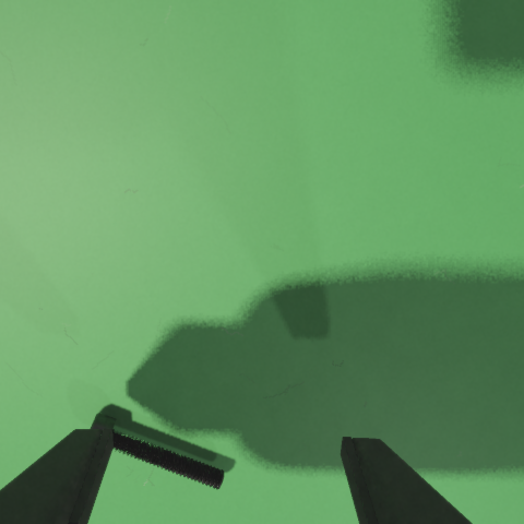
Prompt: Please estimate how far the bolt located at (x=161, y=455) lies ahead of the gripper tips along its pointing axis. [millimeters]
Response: Estimated 13 millimeters.

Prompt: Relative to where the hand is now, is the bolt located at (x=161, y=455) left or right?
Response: Left, that's it.

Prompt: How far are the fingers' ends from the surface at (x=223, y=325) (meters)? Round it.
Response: Approximately 0.03 meters.

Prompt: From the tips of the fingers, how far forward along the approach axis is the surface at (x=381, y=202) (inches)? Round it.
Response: The surface at (x=381, y=202): 1 inch.

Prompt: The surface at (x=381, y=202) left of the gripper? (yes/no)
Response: No

